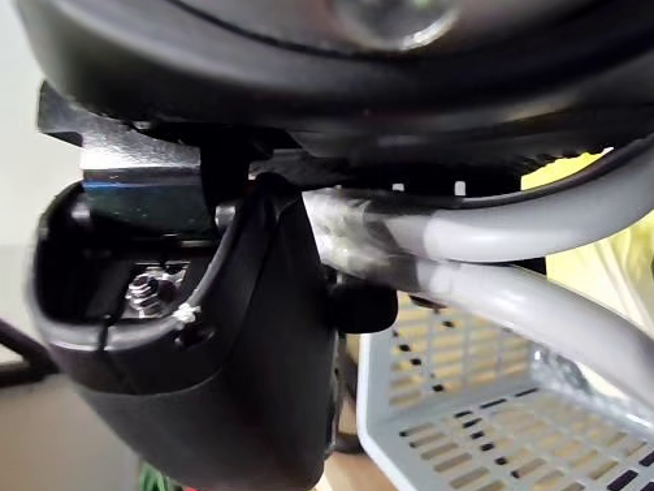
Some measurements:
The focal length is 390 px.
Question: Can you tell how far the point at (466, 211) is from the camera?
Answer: approx. 7.1 cm

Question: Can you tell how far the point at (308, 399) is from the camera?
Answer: approx. 7.7 cm

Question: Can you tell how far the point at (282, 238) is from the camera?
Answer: approx. 6.7 cm

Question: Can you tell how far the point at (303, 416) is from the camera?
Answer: approx. 7.5 cm

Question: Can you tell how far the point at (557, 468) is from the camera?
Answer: approx. 25.6 cm

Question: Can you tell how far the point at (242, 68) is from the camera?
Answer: approx. 4.5 cm

